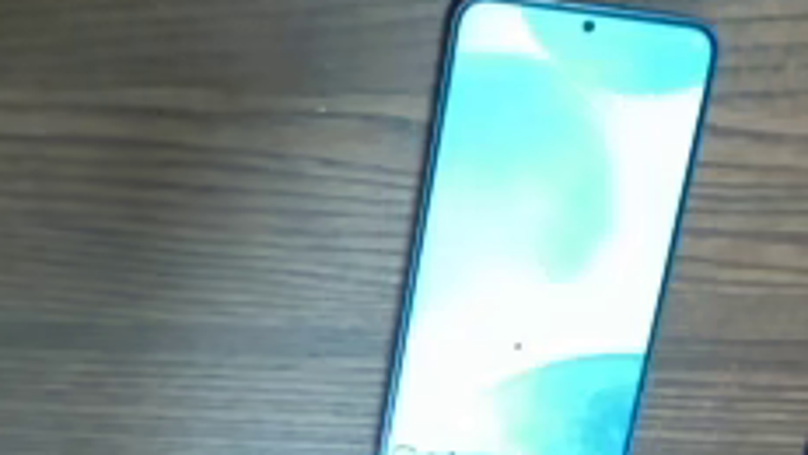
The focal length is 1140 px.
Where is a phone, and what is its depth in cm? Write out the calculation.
Pixel: (575, 78)
Edge pixels: (417, 237), (665, 279)
Apparent span = √((665 - 417)² + (279 - 237)²) = 252 px
Physical span ≈ 7.4 cm
Depth = focal length × physical span / apparent span = 1140 × 7.4 / 252 = 33.5 cm
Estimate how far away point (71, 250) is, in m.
0.339
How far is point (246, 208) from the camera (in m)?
0.336
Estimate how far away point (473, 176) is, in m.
0.326
